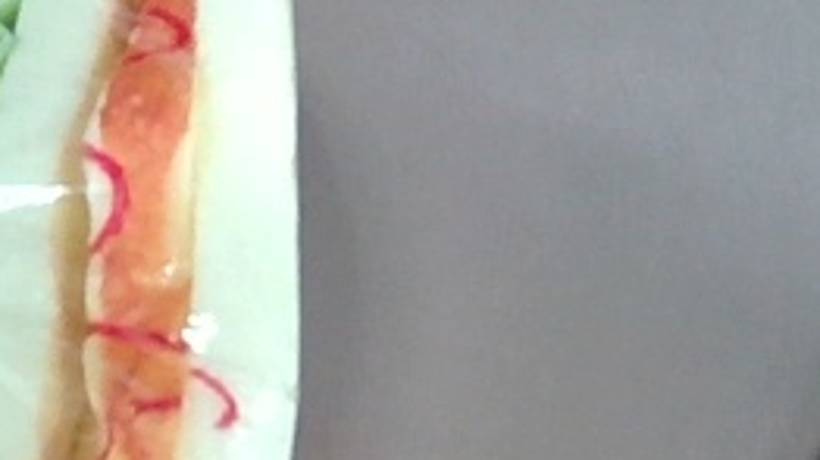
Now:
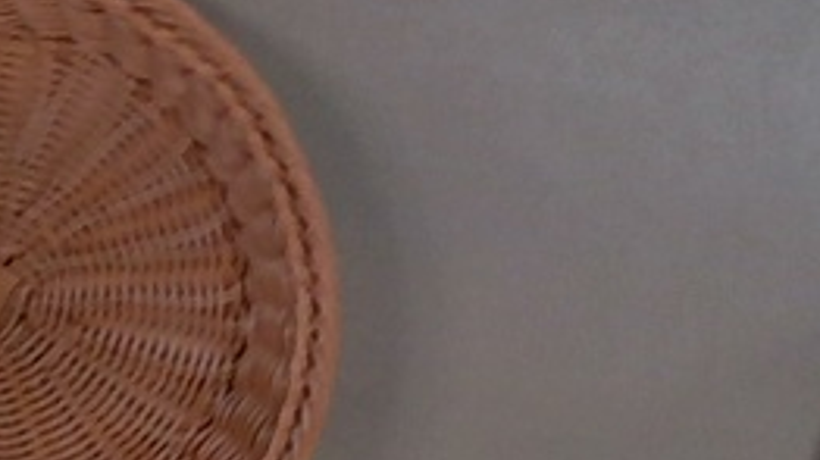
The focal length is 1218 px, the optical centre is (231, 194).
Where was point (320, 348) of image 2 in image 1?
hidden
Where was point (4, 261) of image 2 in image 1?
out of view
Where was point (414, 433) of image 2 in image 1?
out of view
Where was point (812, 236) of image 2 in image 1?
[805, 303]
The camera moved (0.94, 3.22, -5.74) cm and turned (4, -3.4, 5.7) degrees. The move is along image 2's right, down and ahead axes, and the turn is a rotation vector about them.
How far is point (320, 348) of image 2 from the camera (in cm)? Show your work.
Same point in image 1: hidden, so can't triangulate
Depth: about 45.9 cm
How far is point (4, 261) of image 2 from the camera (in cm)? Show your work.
Same point in image 1: out of view, so can't triangulate
Depth: about 50.1 cm
